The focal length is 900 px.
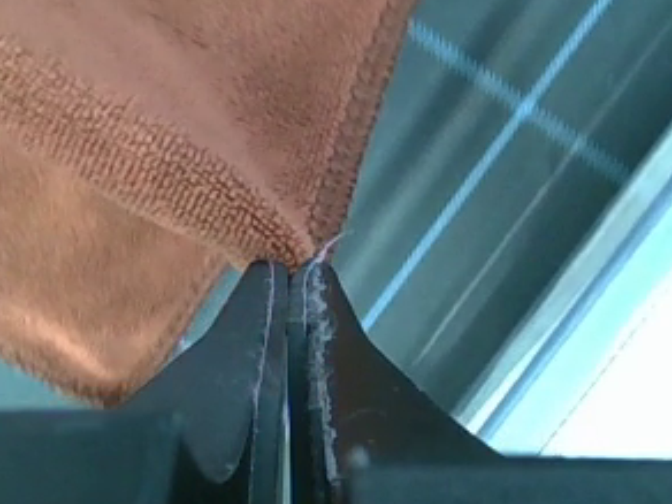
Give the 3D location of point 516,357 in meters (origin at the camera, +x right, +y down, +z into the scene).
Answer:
(0.046, 0.027, 0.237)

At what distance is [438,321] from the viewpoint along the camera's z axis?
0.847ft

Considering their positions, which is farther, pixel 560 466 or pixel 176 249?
pixel 176 249

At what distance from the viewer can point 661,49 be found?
238mm

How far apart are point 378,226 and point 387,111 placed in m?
0.032

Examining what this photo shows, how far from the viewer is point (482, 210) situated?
24.9 centimetres

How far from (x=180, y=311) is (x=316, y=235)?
109 mm

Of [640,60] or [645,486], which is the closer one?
[645,486]

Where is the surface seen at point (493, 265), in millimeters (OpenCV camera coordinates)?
(44, 3, 254)

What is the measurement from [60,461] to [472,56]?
213 mm

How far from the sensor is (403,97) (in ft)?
0.787

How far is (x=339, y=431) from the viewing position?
0.259ft

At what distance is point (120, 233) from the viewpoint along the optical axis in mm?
243

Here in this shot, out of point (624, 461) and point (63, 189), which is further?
point (63, 189)

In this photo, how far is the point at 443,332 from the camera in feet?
0.850

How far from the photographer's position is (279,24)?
0.220 meters

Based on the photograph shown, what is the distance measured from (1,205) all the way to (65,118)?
9.5cm

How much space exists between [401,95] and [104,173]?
106 millimetres

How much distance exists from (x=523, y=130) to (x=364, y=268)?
2.26 inches

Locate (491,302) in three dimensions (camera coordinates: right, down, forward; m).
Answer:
(0.043, 0.014, 0.257)

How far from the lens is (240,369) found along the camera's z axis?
9.8 centimetres
